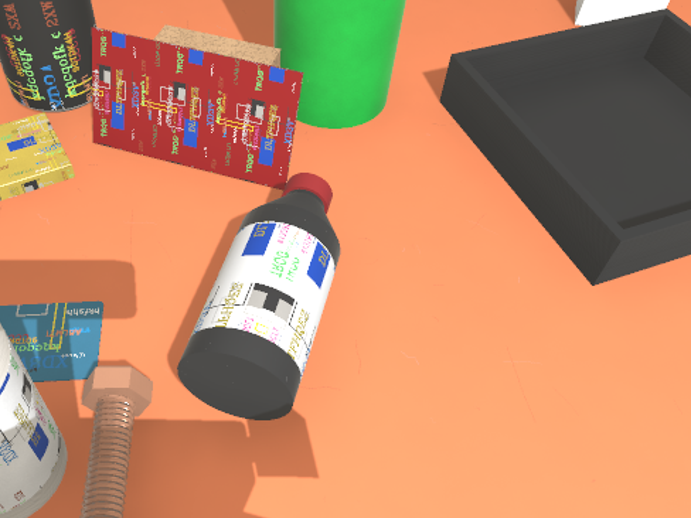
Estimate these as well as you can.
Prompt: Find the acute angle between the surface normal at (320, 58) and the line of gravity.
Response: Roughly 89°

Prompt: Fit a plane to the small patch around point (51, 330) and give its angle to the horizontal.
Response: Roughly 0°

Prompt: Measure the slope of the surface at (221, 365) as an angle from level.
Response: Roughly 90°

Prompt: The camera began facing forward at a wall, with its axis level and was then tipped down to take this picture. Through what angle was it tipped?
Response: Roughly 49°

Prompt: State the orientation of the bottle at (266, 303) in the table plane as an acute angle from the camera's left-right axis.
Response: Roughly 77°

